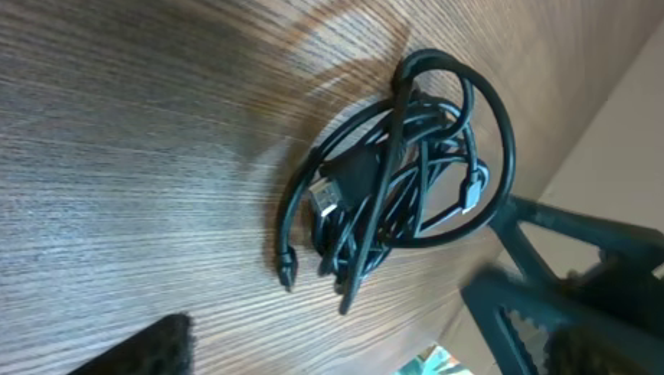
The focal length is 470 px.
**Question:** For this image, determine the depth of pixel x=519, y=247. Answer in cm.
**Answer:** 21.2 centimeters

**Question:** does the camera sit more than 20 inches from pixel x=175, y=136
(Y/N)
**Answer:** N

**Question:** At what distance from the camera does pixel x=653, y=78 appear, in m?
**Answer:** 0.765 meters

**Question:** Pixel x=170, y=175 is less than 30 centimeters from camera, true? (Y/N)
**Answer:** Y

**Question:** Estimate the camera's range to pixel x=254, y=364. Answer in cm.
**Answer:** 31.4 centimeters

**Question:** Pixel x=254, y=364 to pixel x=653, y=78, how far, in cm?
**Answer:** 82.5 centimeters

